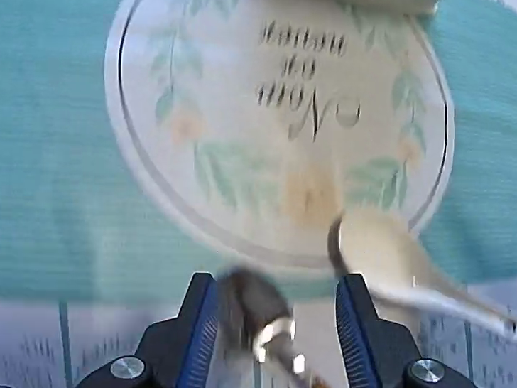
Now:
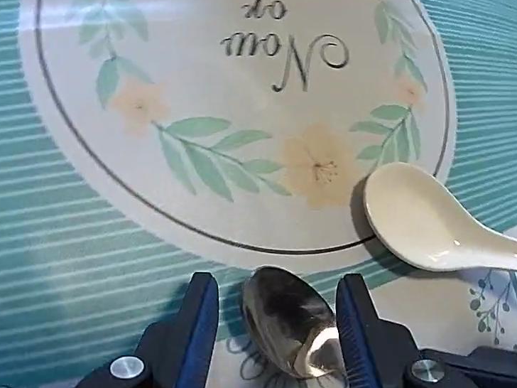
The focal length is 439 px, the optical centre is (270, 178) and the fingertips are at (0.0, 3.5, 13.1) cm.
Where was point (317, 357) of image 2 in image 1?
[271, 342]
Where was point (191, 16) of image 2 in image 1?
[238, 63]
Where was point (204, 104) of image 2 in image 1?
[233, 135]
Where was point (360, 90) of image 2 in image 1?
[363, 144]
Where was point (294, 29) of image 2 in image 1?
[318, 85]
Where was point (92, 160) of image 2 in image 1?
[142, 164]
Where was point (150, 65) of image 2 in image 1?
[199, 98]
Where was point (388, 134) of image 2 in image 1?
[377, 184]
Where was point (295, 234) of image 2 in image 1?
[279, 245]
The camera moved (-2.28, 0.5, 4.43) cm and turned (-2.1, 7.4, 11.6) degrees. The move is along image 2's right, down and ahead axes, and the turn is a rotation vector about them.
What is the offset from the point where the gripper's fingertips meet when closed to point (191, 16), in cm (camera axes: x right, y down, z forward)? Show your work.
Match in image 1: (238, 63)
Lens distortion: too large to triangulate
Estimated depth ≈ 14.6 cm
Right of the camera ≈ -2.8 cm
Down from the camera ≈ -5.7 cm
From the fingertips = (right, down, depth) − fingertips = (-2.8, -5.7, 14.6) − (0.0, 3.5, 13.1) = (-2.8, -9.2, 1.5) cm
If I closed now, would that point be between the fingertips? no
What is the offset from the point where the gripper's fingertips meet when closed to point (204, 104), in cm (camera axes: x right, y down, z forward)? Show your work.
Match in image 1: (233, 135)
Lens distortion: small
With the camera's turn undone = (233, 135) rotated by (2.1, -7.4, -11.6) degrees = (165, 132)
Disparity in x = 165 − 204 = -39 px
Pixels from centre = 165 − 270 = -105 px
Depth = (focal length × move right − pixels from centre × move ahead) / disparity = (439 × (-2.28) − (-105) × 4.43) / (-39) = (-1000.92 − (-465.15)) / (-39) = -535.77 / (-39) = 13.7 cm
Right of the camera = (x − centre x) × depth / focal length = (204 − 270) × 13.7 / 439 = -2.1 cm
Down from the camera = (y − centre y) × depth / focal length = (104 − 178) × 13.7 / 439 = -2.3 cm
From the fingertips = (right, down, depth) − fingertips = (-2.1, -2.3, 13.7) − (0.0, 3.5, 13.1) = (-2.1, -5.8, 0.6) cm
If I closed now, would that point be between the fingertips? no
